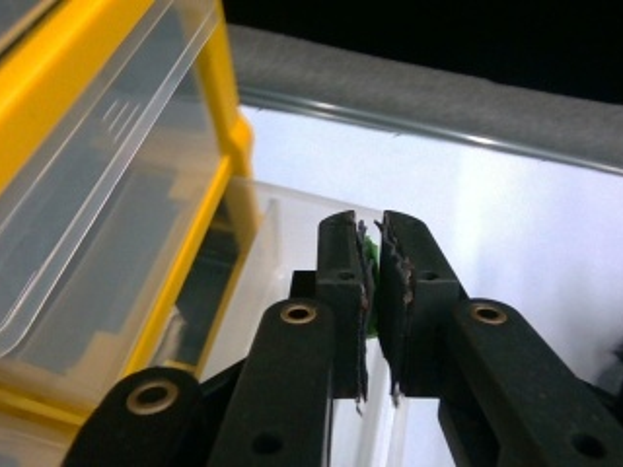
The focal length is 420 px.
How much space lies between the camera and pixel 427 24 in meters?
1.115

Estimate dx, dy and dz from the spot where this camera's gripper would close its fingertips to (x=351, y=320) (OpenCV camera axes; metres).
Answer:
(-0.007, 0.009, -0.033)

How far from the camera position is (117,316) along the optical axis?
0.142 m

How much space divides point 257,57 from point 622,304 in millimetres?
1210

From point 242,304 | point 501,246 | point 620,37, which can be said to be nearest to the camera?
point 242,304

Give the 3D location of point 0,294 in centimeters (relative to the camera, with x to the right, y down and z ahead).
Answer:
(-5.8, 1.1, 8.1)

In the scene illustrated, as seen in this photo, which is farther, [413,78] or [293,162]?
[413,78]

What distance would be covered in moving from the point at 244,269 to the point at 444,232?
7.33 inches

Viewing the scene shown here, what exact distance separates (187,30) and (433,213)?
0.810 feet

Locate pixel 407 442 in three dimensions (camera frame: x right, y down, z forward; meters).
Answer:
(0.057, 0.123, 0.244)

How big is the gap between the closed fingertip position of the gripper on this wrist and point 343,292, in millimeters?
35

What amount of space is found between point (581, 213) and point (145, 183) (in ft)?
1.087

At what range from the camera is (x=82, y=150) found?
9.6 cm

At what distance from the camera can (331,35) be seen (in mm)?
1218

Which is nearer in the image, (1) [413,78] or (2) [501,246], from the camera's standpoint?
(2) [501,246]

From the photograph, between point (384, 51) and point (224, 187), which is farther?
point (384, 51)

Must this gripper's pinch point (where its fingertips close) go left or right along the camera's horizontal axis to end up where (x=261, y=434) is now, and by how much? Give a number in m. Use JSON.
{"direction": "left", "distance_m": 0.020}

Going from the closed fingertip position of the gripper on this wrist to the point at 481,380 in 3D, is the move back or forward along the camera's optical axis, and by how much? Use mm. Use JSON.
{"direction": "back", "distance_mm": 53}

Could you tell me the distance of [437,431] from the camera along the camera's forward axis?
247 millimetres

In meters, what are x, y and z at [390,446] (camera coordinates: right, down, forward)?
(0.030, 0.081, 0.158)

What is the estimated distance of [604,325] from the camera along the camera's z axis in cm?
28.1

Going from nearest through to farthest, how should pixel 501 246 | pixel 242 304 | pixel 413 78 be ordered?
1. pixel 242 304
2. pixel 501 246
3. pixel 413 78

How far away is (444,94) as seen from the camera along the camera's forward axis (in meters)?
1.237

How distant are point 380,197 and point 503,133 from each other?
3.300 feet

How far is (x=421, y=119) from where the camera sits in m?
1.188

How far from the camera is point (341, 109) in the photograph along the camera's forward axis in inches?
46.91

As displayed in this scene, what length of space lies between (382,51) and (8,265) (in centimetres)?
128.8
